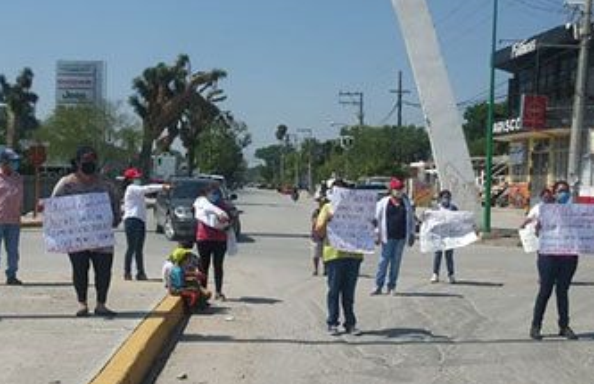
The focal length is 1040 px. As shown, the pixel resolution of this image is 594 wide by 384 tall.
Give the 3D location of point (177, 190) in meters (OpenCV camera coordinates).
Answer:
(-3.17, -0.05, 27.50)

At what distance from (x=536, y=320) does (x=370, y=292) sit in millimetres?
4849

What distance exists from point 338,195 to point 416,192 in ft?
188

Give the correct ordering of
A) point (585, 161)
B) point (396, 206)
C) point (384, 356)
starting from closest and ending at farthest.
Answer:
point (384, 356) → point (396, 206) → point (585, 161)

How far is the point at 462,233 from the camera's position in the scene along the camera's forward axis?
58.3ft

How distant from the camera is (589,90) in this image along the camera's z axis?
52842mm

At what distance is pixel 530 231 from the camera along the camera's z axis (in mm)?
13060

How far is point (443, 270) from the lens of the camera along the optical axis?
800 inches

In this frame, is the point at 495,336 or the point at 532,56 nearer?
the point at 495,336

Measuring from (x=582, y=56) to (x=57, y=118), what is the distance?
50950 mm

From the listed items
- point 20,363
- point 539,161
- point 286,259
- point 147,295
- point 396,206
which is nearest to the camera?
point 20,363

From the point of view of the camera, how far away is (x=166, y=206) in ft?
92.5

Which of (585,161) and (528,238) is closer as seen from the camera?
(528,238)

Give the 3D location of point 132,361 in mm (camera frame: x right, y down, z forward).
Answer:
(-1313, 1354, 8340)

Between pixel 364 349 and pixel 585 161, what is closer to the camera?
pixel 364 349

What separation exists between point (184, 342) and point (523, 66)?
53.9m

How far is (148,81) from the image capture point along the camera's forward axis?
7902 centimetres

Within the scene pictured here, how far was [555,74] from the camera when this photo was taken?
57.1 m

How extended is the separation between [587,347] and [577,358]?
726 mm

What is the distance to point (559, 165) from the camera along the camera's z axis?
170 ft

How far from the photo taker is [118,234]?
101 ft

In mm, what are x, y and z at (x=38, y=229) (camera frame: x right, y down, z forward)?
(-7836, 1132, 31453)

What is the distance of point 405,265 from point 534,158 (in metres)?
36.7
